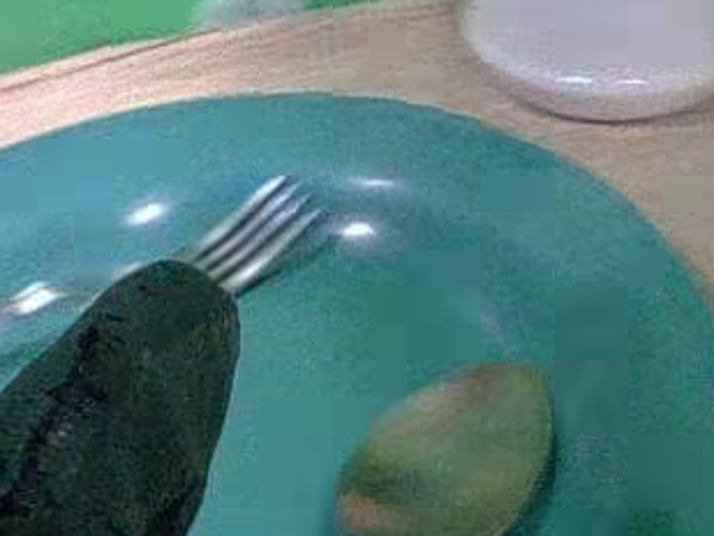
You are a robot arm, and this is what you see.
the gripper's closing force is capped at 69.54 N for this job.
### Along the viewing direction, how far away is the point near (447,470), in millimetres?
about 185 millimeters

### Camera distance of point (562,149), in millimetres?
about 298 millimeters

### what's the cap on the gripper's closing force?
the closing force is capped at 69.54 N.

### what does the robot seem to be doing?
probably handling a fork on a plate

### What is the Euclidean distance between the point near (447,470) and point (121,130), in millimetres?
about 146 millimeters

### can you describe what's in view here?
a big shiny teal plate fills most of the view, with a metal fork on it partly hidden by a dark rounded shape at the lower left. a tan-green rounded shape sits near the bottom. the plate is on a light wood surface, with a pale round dish at the top right and a patch of bright green in the top left.

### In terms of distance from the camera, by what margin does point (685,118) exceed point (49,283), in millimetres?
about 46 millimeters

